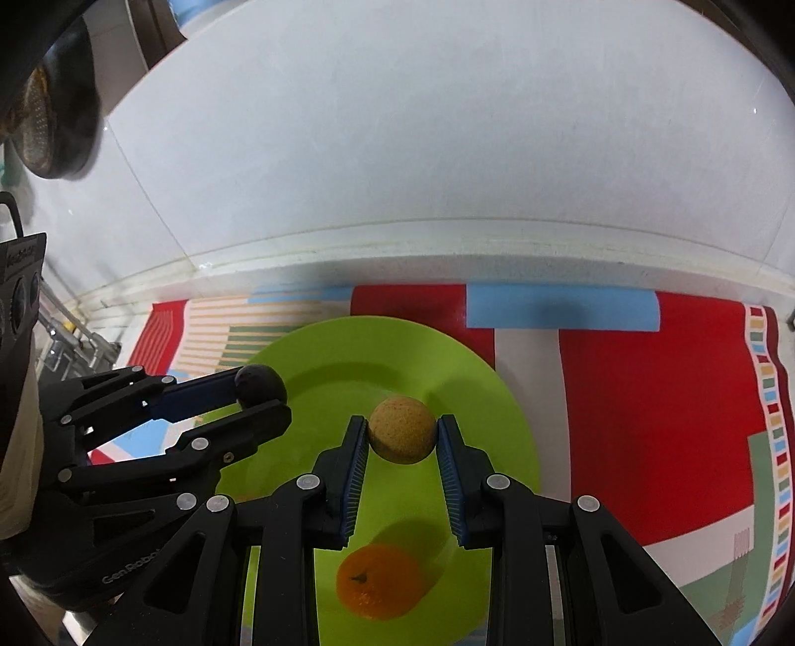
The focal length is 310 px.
Query: Test: the pale yellow fruit @ (401, 431) width greater than 2 inches?
(A) Yes
(B) No
Result: (B) No
Query: Estimate depth: the pale yellow fruit @ (401, 431).
(A) 3 inches
(B) 4 inches
(C) 2 inches
Result: (B) 4 inches
Query: What distance is the orange @ (379, 582) from the camera at?
(A) 4 inches
(B) 7 inches
Result: (A) 4 inches
